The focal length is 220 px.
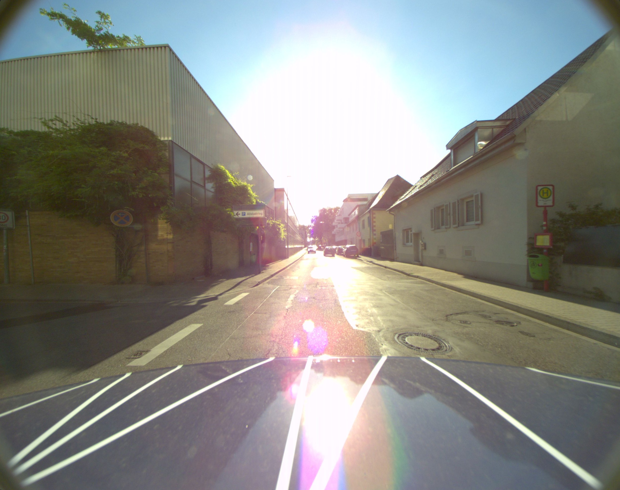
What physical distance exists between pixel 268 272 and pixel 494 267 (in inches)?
427

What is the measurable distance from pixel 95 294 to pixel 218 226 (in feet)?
15.5

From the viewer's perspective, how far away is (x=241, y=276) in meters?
11.4

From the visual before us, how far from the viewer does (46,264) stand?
8490mm

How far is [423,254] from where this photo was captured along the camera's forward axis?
13820 millimetres

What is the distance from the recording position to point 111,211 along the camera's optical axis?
788 cm

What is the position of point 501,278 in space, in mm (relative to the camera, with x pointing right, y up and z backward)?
(6742, -1098, -7698)

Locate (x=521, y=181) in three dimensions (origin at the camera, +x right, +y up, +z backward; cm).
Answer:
(662, 206, -686)

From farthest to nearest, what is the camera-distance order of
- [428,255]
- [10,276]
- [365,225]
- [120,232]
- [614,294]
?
1. [365,225]
2. [428,255]
3. [10,276]
4. [120,232]
5. [614,294]

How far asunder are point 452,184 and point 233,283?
11.2 meters

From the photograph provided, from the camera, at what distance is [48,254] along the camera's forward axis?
8.44 metres

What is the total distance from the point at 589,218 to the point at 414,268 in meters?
7.77

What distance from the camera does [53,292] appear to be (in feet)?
25.3

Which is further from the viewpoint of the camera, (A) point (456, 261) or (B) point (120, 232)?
(A) point (456, 261)

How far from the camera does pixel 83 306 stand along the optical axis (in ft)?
20.9

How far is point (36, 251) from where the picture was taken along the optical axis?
8.51 m

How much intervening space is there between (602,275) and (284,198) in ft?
80.9

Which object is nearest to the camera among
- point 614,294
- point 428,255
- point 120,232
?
point 614,294

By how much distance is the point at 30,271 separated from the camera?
8500 millimetres

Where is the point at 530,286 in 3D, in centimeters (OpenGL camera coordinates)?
(668, -119, -661)

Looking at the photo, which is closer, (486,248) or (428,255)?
(486,248)

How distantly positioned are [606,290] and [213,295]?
10.7 metres
